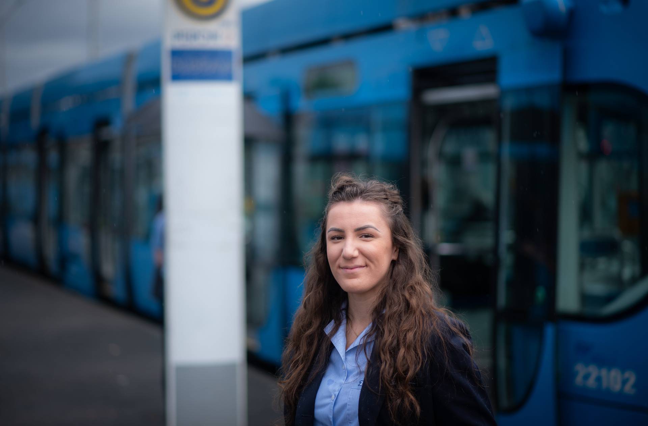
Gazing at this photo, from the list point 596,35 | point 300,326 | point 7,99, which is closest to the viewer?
point 300,326

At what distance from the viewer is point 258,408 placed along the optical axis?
235 inches

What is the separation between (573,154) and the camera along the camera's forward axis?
13.0ft

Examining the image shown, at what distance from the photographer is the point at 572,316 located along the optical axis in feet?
12.9

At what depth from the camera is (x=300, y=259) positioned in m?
6.27

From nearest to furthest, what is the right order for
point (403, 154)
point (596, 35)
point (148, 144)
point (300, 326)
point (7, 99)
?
1. point (300, 326)
2. point (596, 35)
3. point (403, 154)
4. point (148, 144)
5. point (7, 99)

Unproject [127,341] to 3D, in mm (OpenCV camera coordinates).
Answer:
(-2421, 1577, 8688)

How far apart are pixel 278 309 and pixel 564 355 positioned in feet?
10.1

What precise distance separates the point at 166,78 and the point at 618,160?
255cm

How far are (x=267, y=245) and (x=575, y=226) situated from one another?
3351 mm

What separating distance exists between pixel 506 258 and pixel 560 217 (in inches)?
16.3

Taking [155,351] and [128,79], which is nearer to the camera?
[155,351]

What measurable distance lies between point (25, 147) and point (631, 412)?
14.1m

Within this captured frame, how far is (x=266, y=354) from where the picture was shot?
21.9ft

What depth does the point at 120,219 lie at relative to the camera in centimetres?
989

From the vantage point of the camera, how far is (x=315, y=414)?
6.63 ft

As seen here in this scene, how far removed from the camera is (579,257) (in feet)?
13.0

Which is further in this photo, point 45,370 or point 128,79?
point 128,79

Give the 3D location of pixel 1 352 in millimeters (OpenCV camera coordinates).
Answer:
(-3790, 1642, 8281)

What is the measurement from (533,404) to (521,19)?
2228 millimetres

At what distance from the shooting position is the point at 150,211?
9094mm

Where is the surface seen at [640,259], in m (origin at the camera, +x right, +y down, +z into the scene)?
(1.65, 0.24, 3.67)
